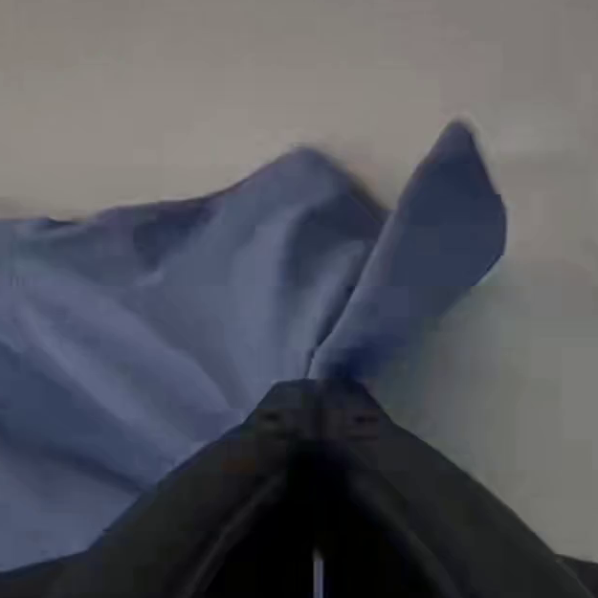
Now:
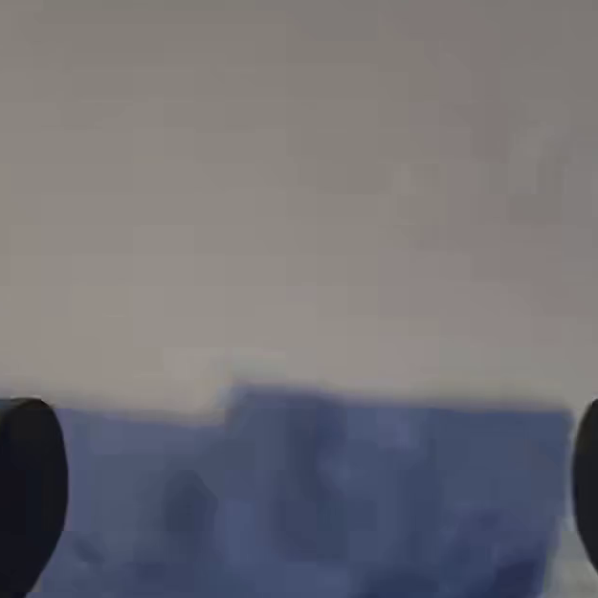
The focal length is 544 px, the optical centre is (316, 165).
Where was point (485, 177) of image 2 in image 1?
[551, 206]
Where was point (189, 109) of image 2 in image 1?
[151, 44]
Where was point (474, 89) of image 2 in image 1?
[555, 46]
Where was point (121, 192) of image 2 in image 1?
[58, 168]
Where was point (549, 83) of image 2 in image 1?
out of view
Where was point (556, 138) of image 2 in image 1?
out of view
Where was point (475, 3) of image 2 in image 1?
out of view
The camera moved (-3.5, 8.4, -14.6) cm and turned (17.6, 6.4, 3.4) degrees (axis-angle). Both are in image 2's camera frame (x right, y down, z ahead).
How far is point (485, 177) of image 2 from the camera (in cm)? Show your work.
In image 1: (551, 206)
Lens distortion: too large to triangulate
Depth ≈ 39.7 cm
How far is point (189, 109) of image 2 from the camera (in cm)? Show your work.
In image 1: (151, 44)
Lens distortion: too large to triangulate
Depth ≈ 48.6 cm
